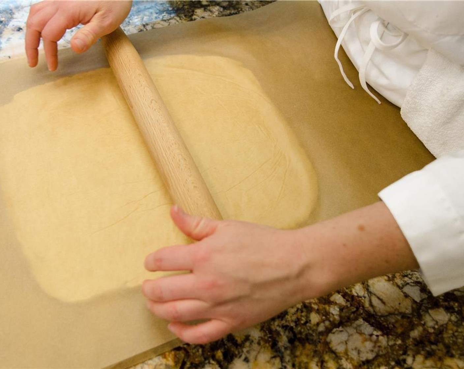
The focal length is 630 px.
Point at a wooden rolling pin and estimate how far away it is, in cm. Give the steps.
Position in the image: (159, 128)
Edge pixels: (110, 33), (203, 215)
Apparent size = sqrt((203 - 110)^2 + (215 - 33)^2) = 204 px
Actual size: about 25.0 cm
Depth = focal length * actual size / apparent size = 630 * 25.0 / 204 = 77.2 cm
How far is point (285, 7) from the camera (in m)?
0.997
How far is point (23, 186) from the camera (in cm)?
75.6
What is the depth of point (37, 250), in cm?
71.3
